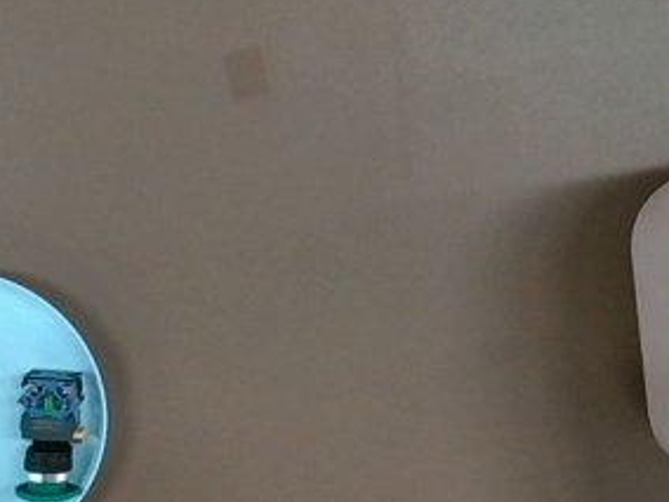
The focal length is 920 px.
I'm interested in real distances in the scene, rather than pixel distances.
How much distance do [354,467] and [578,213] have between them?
22.0cm

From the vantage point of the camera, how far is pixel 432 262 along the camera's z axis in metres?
0.593

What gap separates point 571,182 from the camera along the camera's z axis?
598mm

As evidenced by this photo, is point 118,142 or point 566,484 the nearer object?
point 118,142

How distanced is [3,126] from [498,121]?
31.1 centimetres

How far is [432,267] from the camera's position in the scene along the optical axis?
0.594m

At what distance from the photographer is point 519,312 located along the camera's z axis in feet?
1.973

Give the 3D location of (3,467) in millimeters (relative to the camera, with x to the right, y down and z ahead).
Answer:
(-213, 140, 573)

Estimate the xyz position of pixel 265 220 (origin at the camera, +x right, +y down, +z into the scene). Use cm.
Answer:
(-4.5, -1.9, 58.1)

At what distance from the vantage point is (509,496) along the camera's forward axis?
0.610 metres

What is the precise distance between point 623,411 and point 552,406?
0.048 m

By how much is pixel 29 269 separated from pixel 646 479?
430mm

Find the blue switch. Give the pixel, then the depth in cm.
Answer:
(53, 430), 54.7 cm

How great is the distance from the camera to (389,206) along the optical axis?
58.8cm

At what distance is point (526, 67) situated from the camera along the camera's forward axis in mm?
590

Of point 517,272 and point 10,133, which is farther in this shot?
point 517,272

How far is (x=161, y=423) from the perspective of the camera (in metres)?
0.584
